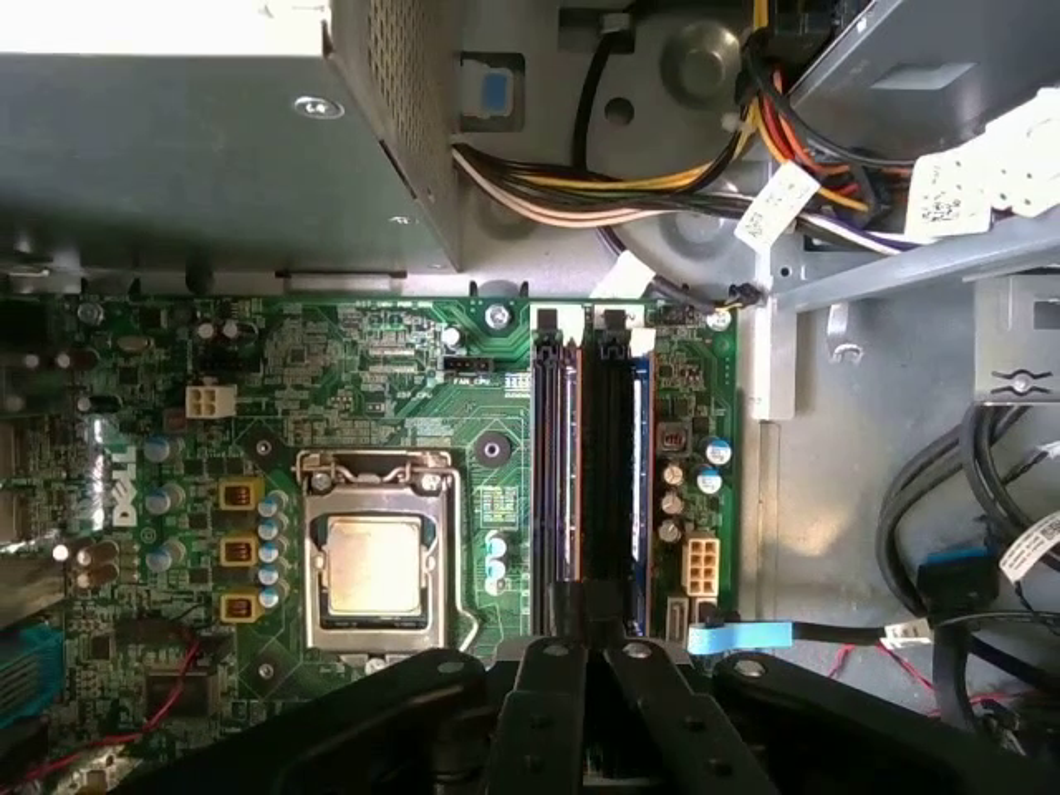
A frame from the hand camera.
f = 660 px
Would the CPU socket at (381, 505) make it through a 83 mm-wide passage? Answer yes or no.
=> yes
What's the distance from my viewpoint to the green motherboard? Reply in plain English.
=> Looking through the camera, the green motherboard is about 213 mm away.
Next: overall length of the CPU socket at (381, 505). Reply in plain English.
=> Lengthwise, the CPU socket at (381, 505) comes in at around 66 mm.
